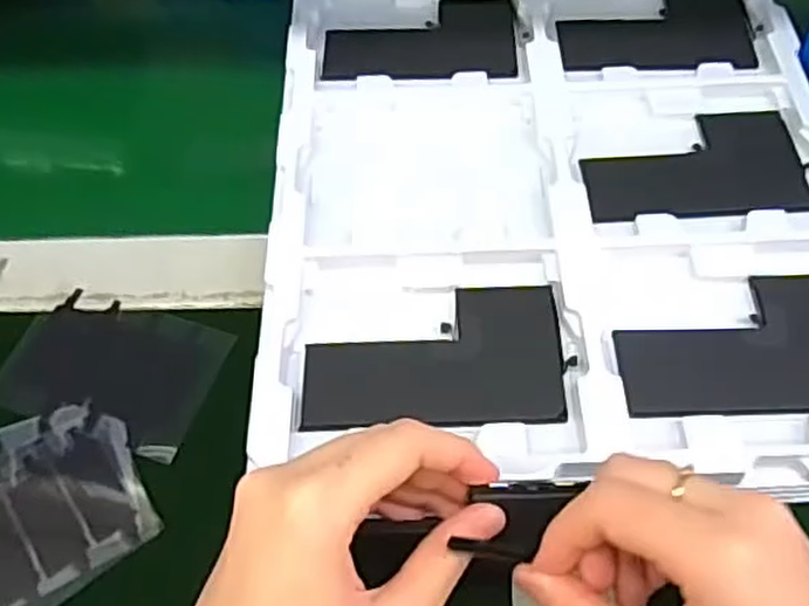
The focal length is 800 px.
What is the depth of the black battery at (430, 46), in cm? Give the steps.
Endpoints: (324, 42), (516, 37)
Actual size ~ 10.8 cm
Apparent size = sqrt((516 - 324)**2 + (42 - 37)**2) = 192 px
Depth = focal length * actual size / apparent size = 800 * 10.8 / 192 = 45.0 cm
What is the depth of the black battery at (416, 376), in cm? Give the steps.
Endpoints: (304, 362), (563, 355)
Actual size ~ 10.9 cm
Apparent size = sqrt((563 - 304)**2 + (362 - 355)**2) = 259 px
Depth = focal length * actual size / apparent size = 800 * 10.9 / 259 = 33.7 cm
